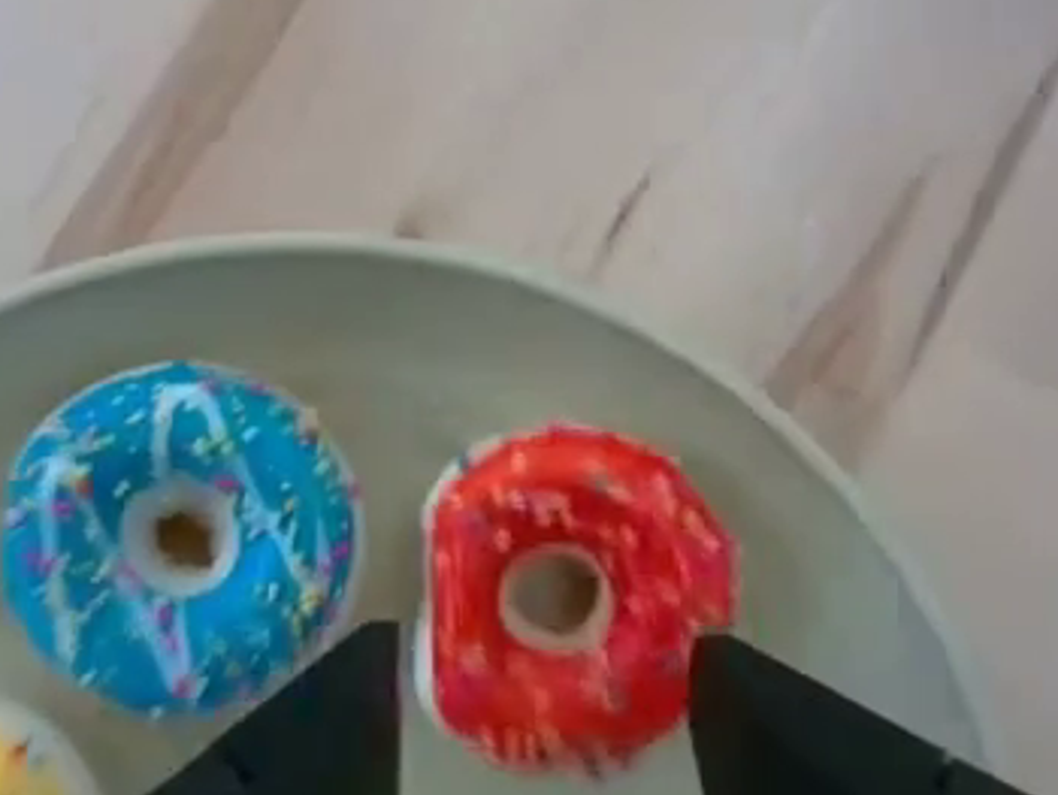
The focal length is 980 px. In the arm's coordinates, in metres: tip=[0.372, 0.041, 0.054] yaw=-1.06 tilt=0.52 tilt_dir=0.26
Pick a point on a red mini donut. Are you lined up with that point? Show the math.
Red mini donut: at (572, 590)
Spot straight below the gripper: (514, 669)
Offset right in the image ≈ 0.010 m
Offset up in the image ≈ 0.012 m
Image right, in the arm's axes = (cos(yaw), sin(yaw)) = (cos(-1.06), sin(-1.06)) = (0.489, -0.872)
Image up, in the arm's axes = (-sin(yaw), cos(yaw)) = (0.872, 0.489)
Move = offset right * image right + offset up * image up = 0.010 * (0.489, -0.872) + 0.012 * (0.872, 0.489) = (0.015, -0.003) m
Target = tip + move = (0.372, 0.041) + (0.015, -0.003) = (0.387, 0.038) m
Length of the move = sqrt(0.015^2 + (-0.003)^2) = 0.015 m
Lined up (within 0.02 m)? 0.015 < 0.02, so yes
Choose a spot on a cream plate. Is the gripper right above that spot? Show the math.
Cream plate: at (494, 327)
Spot straight below the gripper: (514, 669)
Offset right in the image ≈ -0.002 m
Offset up in the image ≈ 0.052 m
Image right, in the arm's axes = (cos(yaw), sin(yaw)) = (cos(-1.06), sin(-1.06)) = (0.489, -0.872)
Image up, in the arm's axes = (-sin(yaw), cos(yaw)) = (0.872, 0.489)
Move = offset right * image right + offset up * image up = -0.002 * (0.489, -0.872) + 0.052 * (0.872, 0.489) = (0.044, 0.027) m
Target = tip + move = (0.372, 0.041) + (0.044, 0.027) = (0.416, 0.068) m
Length of the move = sqrt(0.044^2 + 0.027^2) = 0.052 m
Lined up (within 0.02 m)? 0.052 >= 0.02, so no
